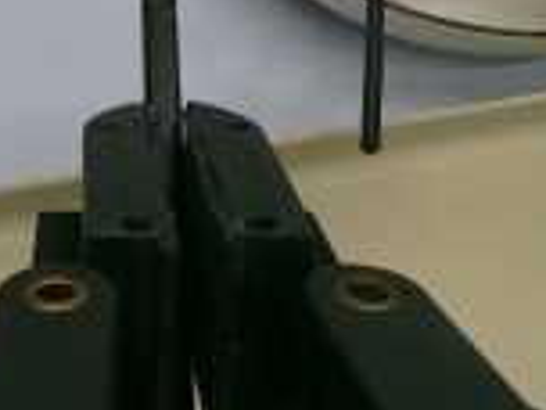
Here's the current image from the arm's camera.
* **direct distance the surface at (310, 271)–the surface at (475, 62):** 9 inches.
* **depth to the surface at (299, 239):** 3 inches.
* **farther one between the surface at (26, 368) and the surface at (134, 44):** The surface at (134, 44).
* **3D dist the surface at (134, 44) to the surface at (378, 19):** 3 inches.
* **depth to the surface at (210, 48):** 11 inches.
